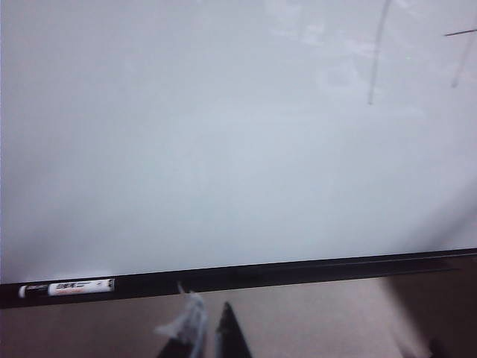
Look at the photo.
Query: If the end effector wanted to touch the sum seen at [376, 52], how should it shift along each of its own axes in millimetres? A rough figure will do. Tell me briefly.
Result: Approximately 143 mm right, 24 mm up and 311 mm forward.
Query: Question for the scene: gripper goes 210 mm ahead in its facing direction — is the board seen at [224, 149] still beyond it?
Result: yes
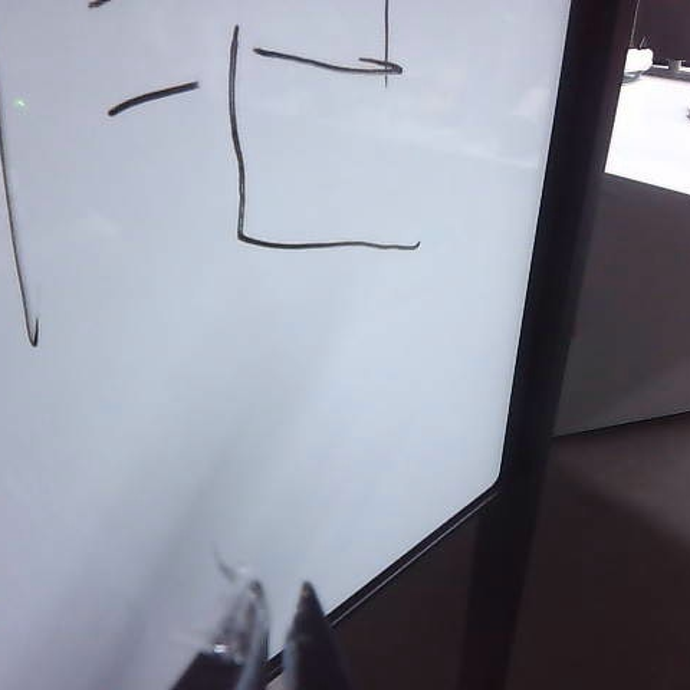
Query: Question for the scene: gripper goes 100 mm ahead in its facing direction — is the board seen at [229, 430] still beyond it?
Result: yes
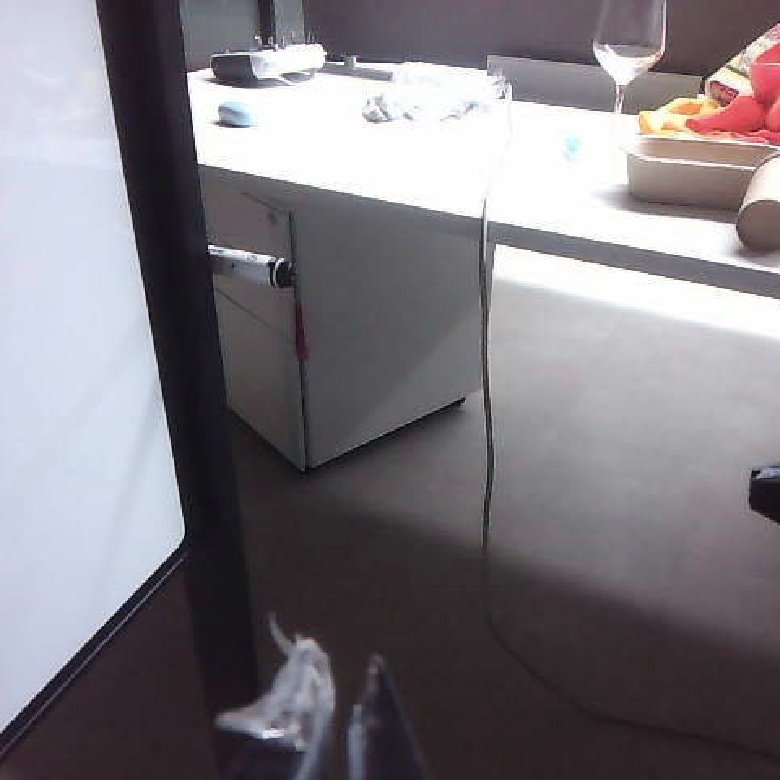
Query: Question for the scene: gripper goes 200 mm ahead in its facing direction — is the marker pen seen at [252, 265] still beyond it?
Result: yes
